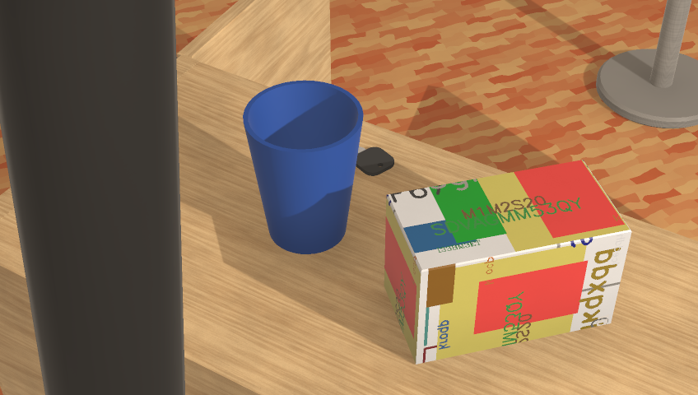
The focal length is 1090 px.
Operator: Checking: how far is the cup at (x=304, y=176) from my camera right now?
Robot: 62.5 centimeters
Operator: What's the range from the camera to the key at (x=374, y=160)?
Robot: 74.2 centimeters
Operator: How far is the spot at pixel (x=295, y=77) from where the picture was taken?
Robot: 102.1 centimeters
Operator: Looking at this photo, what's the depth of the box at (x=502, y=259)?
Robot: 57.1 centimeters
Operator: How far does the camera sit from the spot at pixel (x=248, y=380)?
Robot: 60.2 centimeters
